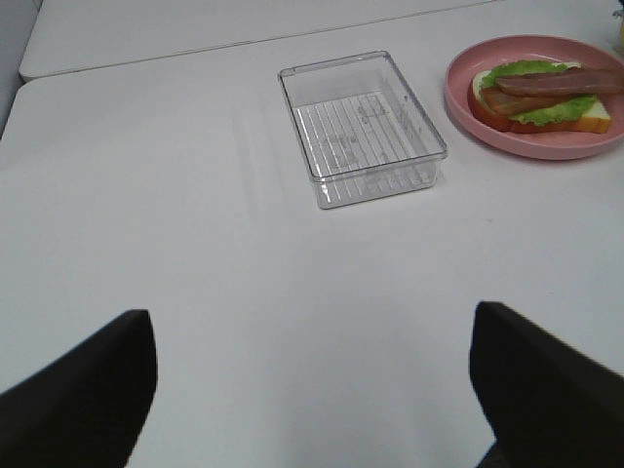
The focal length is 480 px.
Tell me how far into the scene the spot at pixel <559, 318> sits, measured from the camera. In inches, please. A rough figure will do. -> 15 inches
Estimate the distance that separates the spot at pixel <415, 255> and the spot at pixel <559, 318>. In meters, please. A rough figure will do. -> 0.12 meters
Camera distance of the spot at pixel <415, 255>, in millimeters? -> 435 millimeters
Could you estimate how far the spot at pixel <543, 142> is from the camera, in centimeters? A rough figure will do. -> 51 centimeters
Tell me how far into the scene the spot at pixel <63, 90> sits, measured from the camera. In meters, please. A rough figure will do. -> 0.64 meters
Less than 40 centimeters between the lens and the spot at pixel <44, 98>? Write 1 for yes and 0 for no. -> 0
